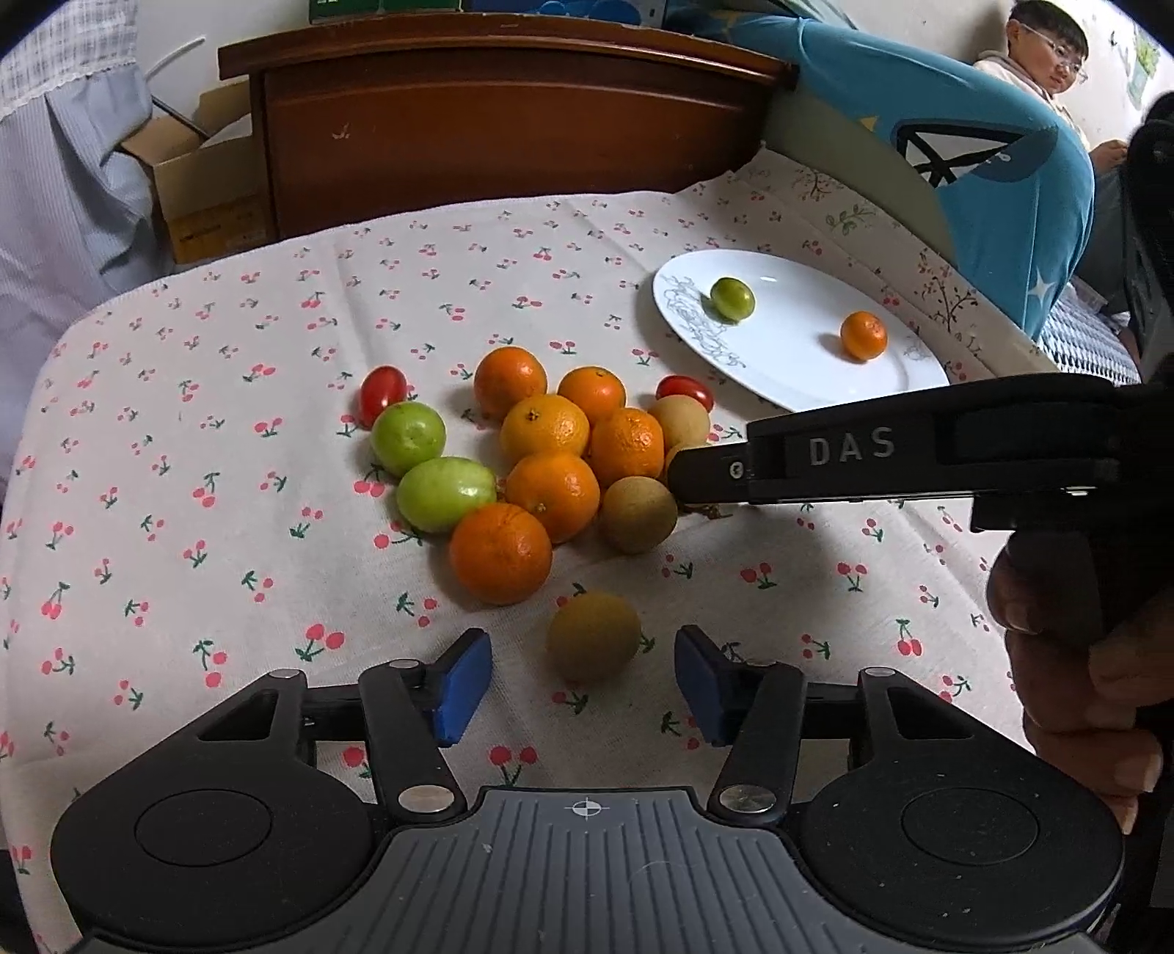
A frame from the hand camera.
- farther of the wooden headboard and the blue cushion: The wooden headboard.
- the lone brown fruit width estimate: 1.2 in.
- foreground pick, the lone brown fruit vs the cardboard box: The lone brown fruit.
